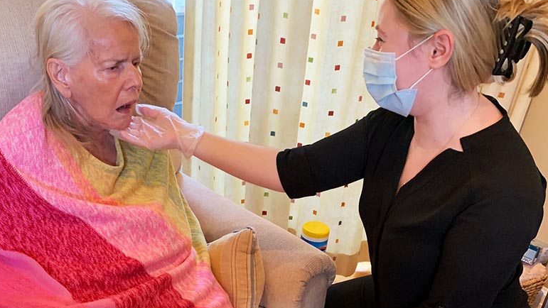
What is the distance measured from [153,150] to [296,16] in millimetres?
797

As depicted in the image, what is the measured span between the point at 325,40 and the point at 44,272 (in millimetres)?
1204

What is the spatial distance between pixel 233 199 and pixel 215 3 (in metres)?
0.79

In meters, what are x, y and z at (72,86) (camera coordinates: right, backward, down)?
(-0.43, -1.13, -0.14)

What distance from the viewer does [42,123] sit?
1118 mm

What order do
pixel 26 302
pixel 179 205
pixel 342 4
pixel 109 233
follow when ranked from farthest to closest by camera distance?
pixel 342 4 → pixel 179 205 → pixel 109 233 → pixel 26 302

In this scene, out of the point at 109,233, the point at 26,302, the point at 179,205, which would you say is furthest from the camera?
the point at 179,205

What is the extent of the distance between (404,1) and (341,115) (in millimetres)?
938

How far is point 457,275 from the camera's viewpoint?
1.09m

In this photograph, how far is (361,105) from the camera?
2.03 m

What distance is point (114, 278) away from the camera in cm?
114

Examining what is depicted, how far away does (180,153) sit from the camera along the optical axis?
5.25ft

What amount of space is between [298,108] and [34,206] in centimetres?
111

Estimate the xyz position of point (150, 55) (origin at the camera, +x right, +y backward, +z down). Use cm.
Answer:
(-32, -138, -26)

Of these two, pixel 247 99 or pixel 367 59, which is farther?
pixel 247 99

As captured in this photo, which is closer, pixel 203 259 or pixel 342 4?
pixel 203 259

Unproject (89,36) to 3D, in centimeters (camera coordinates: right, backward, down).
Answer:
(-38, -109, -24)

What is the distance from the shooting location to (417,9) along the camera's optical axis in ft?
3.49

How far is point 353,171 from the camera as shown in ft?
4.45

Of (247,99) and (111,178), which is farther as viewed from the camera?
(247,99)

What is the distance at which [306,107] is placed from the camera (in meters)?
1.98

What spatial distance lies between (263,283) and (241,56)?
0.91 meters

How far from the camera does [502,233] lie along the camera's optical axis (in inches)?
41.0
